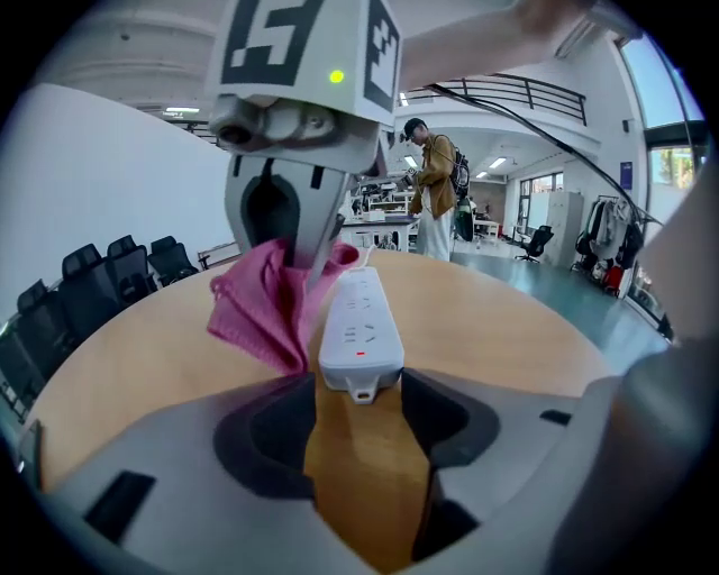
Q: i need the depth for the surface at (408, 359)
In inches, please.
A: roughly 5.4 in
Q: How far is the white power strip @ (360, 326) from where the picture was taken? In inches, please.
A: roughly 4.3 in
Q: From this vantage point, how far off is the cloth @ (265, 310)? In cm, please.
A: roughly 10.6 cm
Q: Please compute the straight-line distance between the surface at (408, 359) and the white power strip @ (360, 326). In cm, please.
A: roughly 6.1 cm
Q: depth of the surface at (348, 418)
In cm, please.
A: roughly 9.5 cm
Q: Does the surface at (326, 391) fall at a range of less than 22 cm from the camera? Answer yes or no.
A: yes
